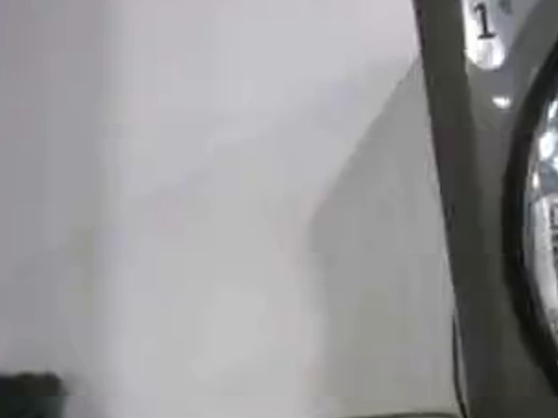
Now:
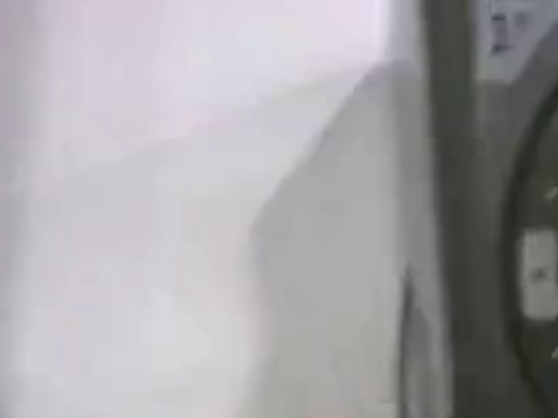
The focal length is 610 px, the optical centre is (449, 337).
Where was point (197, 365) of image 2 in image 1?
[266, 355]
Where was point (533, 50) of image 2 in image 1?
[522, 31]
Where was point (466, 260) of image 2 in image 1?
[471, 240]
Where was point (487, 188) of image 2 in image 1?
[487, 170]
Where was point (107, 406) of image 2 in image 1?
[189, 395]
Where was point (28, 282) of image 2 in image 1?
[117, 287]
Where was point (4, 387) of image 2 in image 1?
[103, 381]
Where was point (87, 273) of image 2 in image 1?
[165, 275]
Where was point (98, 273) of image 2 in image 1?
[175, 275]
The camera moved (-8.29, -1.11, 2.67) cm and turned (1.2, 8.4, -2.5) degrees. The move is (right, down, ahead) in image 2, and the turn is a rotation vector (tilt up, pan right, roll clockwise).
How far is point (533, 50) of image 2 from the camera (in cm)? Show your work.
In image 1: (522, 31)
Lens distortion: small
Without the rotation = (522, 31) rotated by (-1.2, -8.4, 2.5) degrees = (445, 51)
Shift in x = 445 - 533 = -88 px
Pixels from centre = 445 - 449 = -4 px
Depth = (focal length * move right - pixels from centre * move ahead) / shift = (610 * (-8.29) - (-4) * 2.67) / (-88) = (-5056.9 - (-10.68)) / (-88) = -5046.22 / (-88) = 57.3 cm
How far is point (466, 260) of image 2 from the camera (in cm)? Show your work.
In image 1: (471, 240)
Lens distortion: small
Without the rotation = (471, 240) rotated by (-1.2, -8.4, 2.5) degrees = (385, 252)
Shift in x = 385 - 466 = -81 px
Pixels from centre = 385 - 449 = -64 px
Depth = (focal length * move right - pixels from centre * move ahead) / shift = (610 * (-8.29) - (-64) * 2.67) / (-81) = (-5056.9 - (-170.88)) / (-81) = -4886.02 / (-81) = 60.3 cm
